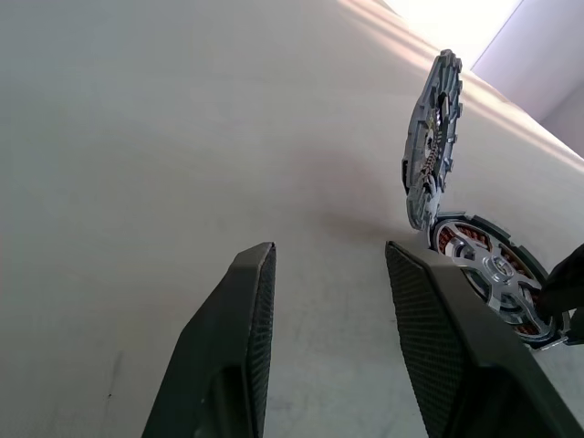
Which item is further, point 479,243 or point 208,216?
point 479,243

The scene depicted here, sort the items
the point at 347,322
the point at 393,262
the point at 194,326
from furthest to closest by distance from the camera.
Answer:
the point at 347,322
the point at 393,262
the point at 194,326

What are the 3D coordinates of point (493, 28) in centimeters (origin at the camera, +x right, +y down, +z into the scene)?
(62.6, -59.6, 110.6)

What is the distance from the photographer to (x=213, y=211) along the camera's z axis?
0.19m

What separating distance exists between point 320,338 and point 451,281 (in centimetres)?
10.3

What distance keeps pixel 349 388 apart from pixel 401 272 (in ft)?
0.28

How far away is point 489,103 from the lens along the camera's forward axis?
1.769ft

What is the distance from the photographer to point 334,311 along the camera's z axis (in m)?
0.18

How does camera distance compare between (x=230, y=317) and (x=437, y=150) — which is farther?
(x=437, y=150)

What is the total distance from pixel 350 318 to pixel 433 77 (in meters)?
0.12

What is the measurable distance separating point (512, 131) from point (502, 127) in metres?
0.02

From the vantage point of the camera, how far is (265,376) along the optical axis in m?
0.08

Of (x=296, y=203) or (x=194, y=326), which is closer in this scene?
(x=194, y=326)

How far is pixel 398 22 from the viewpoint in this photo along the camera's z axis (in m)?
0.61

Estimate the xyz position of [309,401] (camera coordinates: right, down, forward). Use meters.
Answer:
(0.007, 0.073, 0.144)

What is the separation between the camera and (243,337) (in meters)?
0.06

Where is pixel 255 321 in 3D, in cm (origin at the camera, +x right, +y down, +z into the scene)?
(-0.7, 1.9, 6.8)

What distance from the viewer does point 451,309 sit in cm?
6.6

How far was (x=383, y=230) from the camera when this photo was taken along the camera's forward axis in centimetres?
24.2

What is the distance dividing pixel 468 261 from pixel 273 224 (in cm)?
12.2

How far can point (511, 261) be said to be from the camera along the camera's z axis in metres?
0.23

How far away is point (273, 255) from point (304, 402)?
7.2cm

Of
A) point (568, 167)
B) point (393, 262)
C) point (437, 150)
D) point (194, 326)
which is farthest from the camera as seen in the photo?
point (568, 167)
